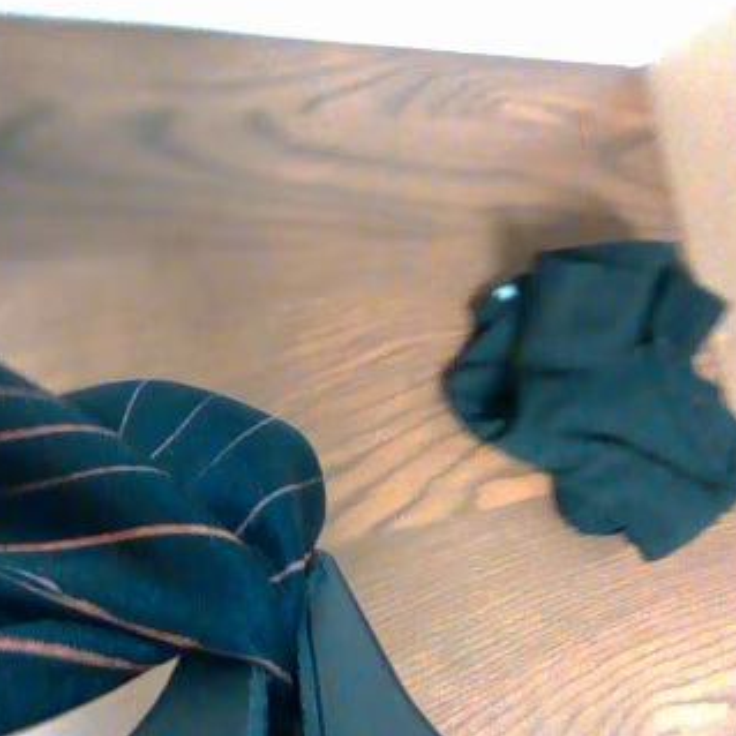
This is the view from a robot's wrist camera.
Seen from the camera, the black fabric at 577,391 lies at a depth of 48.5 centimetres.
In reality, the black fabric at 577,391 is 21.8 centimetres wide.
